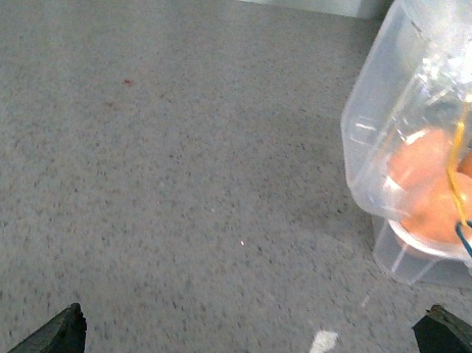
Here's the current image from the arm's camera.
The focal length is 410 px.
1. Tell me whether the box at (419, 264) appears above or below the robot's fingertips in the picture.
above
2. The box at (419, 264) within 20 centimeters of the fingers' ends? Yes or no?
yes
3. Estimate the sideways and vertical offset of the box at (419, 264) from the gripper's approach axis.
10.6 centimeters to the right, 5.8 centimeters down
